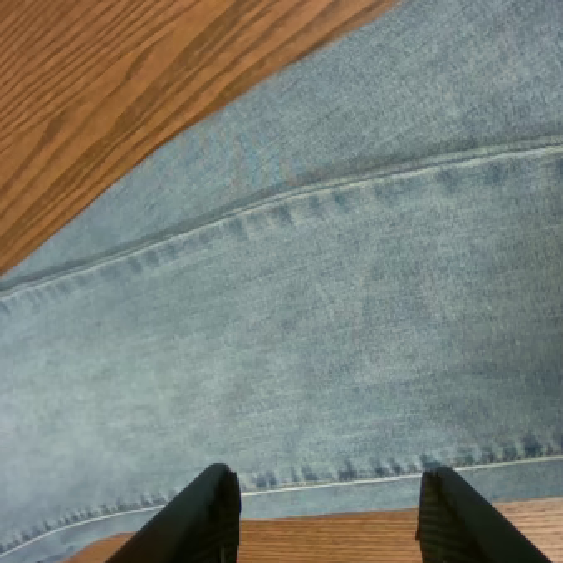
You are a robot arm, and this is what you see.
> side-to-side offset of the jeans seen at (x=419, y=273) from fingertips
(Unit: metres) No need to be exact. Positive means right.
0.04
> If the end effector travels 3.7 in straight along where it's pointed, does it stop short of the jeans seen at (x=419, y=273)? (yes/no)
Yes
